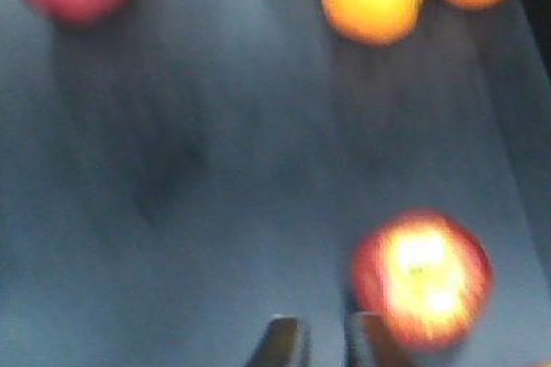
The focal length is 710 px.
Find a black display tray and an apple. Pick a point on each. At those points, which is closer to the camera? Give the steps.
Black display tray: at (177, 167), depth ≈ 49.1 cm
Apple: at (419, 270), depth ≈ 37.1 cm
Comparison: 37.1 < 49.1
Closer to the camera: apple
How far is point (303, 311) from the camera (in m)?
0.439
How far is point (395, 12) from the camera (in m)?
0.499
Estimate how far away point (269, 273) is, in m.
0.452
